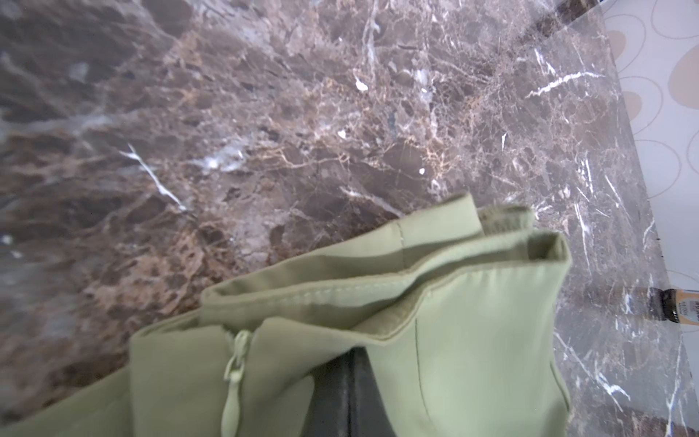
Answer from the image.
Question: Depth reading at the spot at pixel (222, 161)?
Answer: Around 94 millimetres

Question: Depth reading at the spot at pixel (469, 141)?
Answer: Around 175 millimetres

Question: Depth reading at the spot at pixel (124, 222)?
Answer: Around 78 millimetres

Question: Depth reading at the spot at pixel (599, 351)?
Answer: Around 231 millimetres

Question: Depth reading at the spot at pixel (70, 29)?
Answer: Around 78 millimetres

